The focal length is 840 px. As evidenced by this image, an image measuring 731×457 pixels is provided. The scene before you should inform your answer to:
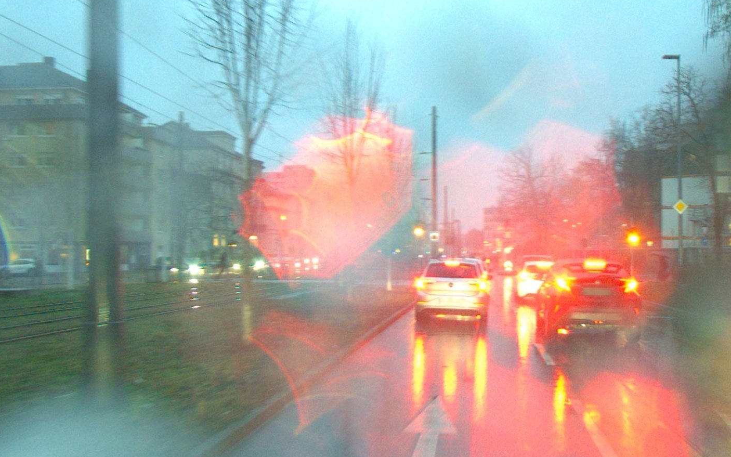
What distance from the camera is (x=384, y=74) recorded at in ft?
75.6

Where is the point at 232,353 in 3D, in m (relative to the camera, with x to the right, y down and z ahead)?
(-1.95, 1.74, 12.29)

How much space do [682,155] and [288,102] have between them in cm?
1439

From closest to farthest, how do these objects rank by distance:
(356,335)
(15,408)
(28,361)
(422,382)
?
(15,408) < (28,361) < (356,335) < (422,382)

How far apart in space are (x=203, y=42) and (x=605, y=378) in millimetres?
8956

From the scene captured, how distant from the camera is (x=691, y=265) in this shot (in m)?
23.0

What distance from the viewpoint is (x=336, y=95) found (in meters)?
23.0

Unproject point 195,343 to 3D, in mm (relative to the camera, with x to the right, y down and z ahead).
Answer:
(-2699, 1742, 13382)

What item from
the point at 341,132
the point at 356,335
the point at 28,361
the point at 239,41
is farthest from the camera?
the point at 341,132

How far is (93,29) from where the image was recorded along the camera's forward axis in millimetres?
7697

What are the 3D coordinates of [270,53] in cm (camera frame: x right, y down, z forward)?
(-134, -235, 1191)

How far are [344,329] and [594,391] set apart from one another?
4729 mm

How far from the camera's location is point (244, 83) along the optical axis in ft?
43.1

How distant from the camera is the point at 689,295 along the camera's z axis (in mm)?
26953

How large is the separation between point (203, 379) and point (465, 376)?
1028cm

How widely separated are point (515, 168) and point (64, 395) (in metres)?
62.5

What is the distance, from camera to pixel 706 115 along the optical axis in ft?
76.1

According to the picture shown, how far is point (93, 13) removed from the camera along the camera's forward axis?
304 inches

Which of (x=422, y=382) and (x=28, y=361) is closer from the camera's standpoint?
(x=28, y=361)

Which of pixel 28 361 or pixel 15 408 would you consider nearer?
pixel 15 408

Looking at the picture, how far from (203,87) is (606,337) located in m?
8.25

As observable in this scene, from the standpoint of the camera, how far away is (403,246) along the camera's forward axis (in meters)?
49.5

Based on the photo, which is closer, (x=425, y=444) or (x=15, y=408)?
(x=425, y=444)
